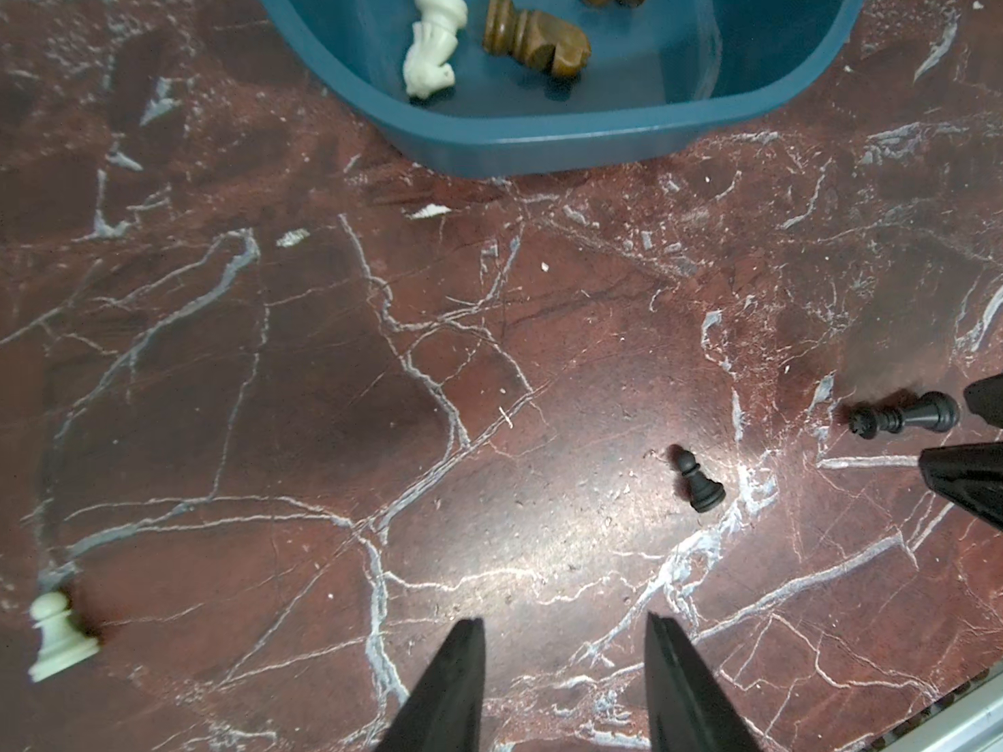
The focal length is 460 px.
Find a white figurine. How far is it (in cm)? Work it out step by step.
Pixel: (67, 645)
Edge pixels: (34, 601), (68, 667)
Size in the image = √((68 - 34)² + (667 - 601)²) = 74 px
Actual size ≈ 2.4 cm
Distance from the camera = focal length × actual size / size in the image = 460 × 2.4 / 74 = 14.9 cm
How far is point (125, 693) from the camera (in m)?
0.17
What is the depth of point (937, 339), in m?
0.22
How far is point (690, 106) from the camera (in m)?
0.12
